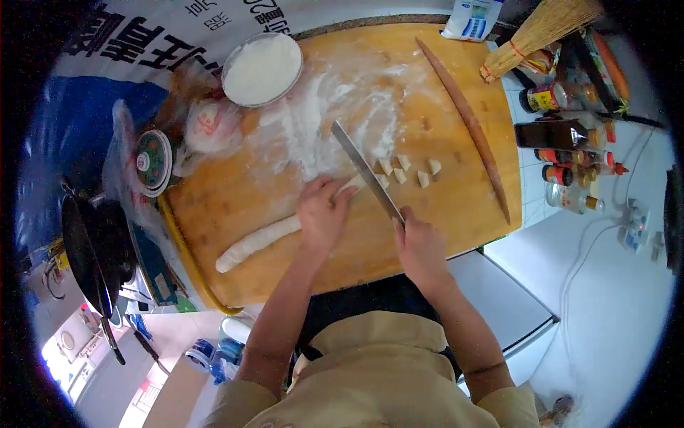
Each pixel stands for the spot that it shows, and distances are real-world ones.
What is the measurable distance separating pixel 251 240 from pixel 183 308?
40.9 centimetres

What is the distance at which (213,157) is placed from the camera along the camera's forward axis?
34.6 cm

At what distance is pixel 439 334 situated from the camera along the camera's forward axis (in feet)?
1.176

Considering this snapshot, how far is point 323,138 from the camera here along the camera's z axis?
0.366 m

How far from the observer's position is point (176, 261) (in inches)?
17.39

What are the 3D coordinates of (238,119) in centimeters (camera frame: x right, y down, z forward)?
(-19.3, -17.9, 32.0)

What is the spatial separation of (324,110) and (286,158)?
110mm

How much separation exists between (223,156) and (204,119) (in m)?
0.085

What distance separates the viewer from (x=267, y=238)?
406 millimetres

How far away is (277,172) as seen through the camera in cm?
37.9

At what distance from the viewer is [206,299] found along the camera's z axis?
1.551ft

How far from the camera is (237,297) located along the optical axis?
18.00 inches

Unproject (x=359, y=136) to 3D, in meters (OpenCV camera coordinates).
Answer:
(0.021, -0.149, 0.367)

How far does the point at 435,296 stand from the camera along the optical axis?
29.4 centimetres

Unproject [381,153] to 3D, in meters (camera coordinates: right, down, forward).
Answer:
(0.059, -0.121, 0.378)
